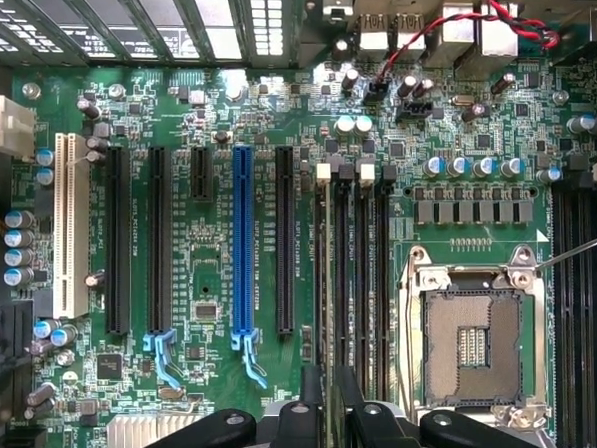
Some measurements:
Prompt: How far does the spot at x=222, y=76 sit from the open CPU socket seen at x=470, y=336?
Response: 0.184 m

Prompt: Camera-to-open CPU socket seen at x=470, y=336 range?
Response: 0.200 m

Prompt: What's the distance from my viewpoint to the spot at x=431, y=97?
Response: 0.206 m

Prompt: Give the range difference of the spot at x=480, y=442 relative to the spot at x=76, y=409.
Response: -0.106 m

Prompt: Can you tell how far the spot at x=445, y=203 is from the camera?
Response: 0.199 m

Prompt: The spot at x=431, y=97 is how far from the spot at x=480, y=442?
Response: 0.169 m

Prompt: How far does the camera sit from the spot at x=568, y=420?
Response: 0.199 m

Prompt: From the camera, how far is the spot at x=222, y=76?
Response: 0.202 m

